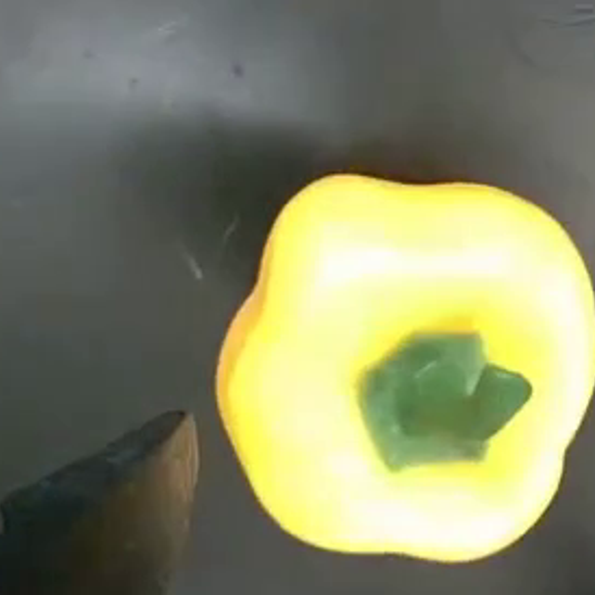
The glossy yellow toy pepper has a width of 7.3 cm.
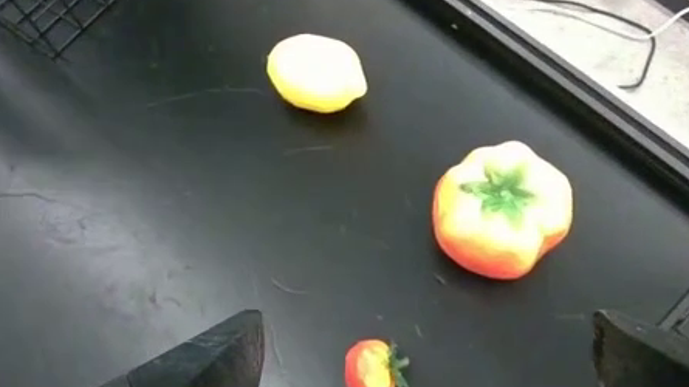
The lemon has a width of 6.8 cm.
